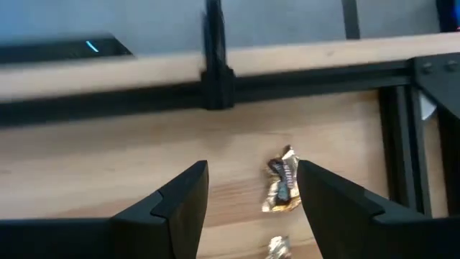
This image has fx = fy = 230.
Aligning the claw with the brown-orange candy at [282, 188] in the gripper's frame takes 3 cm right and 6 cm down.
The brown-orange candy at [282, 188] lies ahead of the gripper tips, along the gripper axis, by 6 cm.
